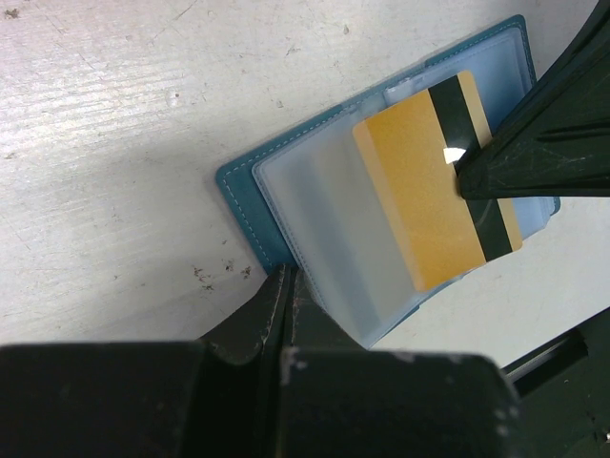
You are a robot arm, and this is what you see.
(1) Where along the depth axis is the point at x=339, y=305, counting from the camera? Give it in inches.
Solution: 6.4
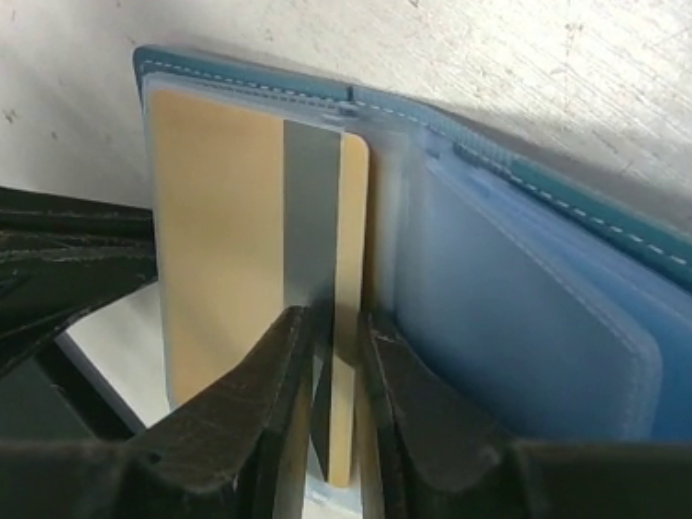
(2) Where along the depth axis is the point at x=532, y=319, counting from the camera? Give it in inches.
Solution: 4.3
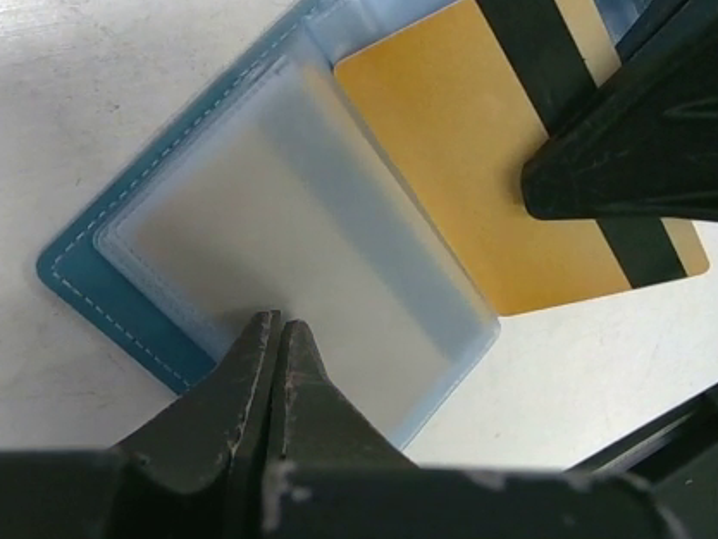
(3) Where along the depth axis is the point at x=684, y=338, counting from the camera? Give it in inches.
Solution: 10.0
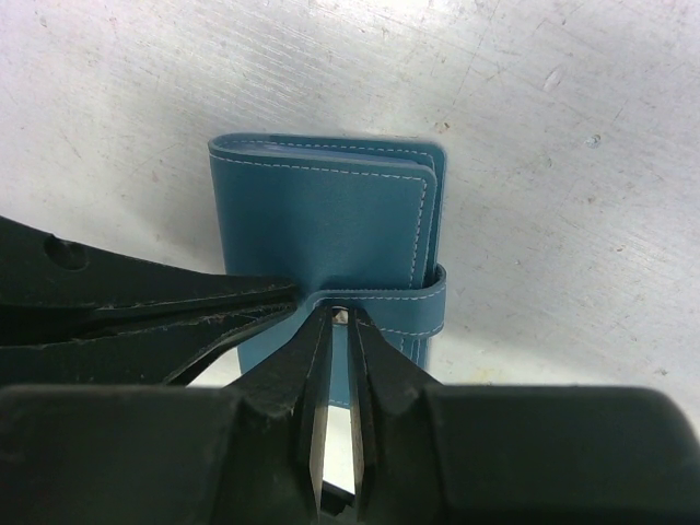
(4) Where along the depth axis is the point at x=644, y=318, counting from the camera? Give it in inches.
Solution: 5.6
